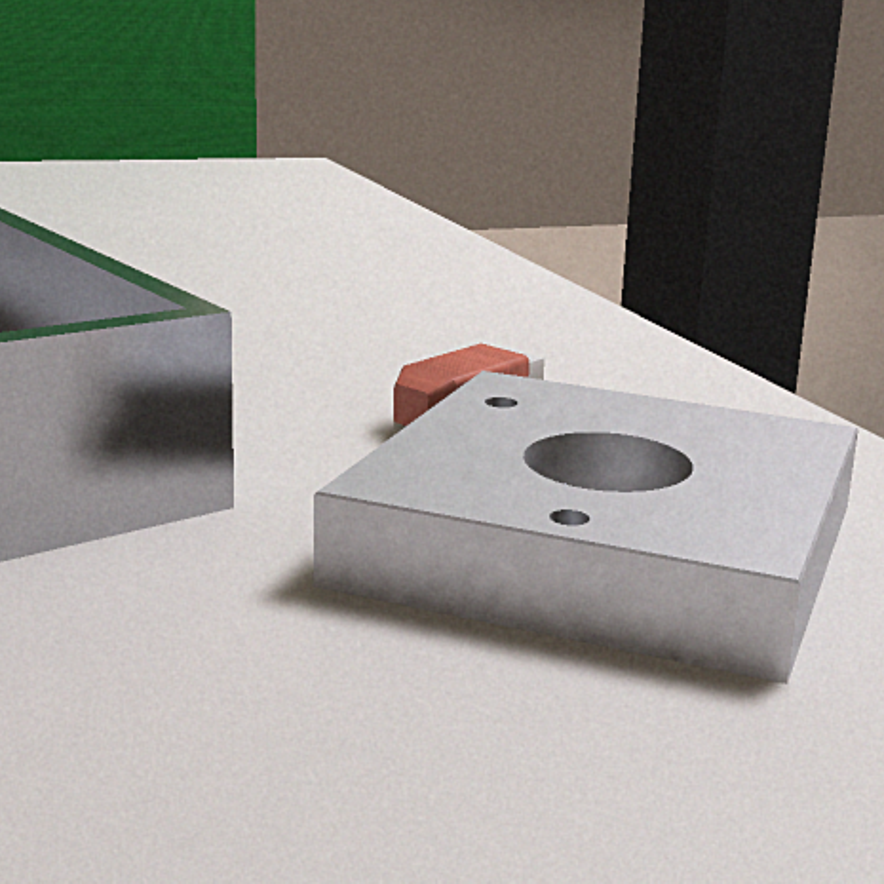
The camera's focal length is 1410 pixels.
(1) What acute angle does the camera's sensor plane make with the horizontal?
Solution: approx. 70°
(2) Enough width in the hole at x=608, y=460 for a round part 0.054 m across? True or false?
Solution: false
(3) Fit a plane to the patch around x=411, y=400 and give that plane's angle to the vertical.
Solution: approx. 1°
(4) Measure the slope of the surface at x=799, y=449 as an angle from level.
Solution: approx. 0°
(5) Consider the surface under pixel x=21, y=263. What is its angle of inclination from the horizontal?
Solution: approx. 90°
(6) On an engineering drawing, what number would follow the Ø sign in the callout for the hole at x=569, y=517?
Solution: approx. 0.007 m
